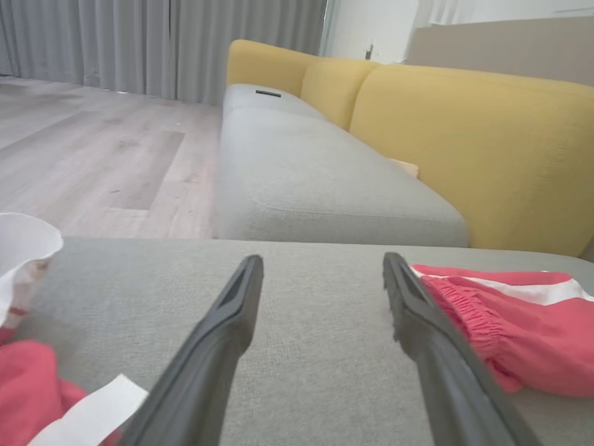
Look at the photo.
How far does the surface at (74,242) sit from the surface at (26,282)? 15 cm.
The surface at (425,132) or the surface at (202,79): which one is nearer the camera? The surface at (425,132).
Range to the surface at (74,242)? 33 cm.
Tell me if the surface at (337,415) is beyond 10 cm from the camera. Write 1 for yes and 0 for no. 1
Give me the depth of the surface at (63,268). 28 cm.
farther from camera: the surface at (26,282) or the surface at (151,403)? The surface at (26,282).
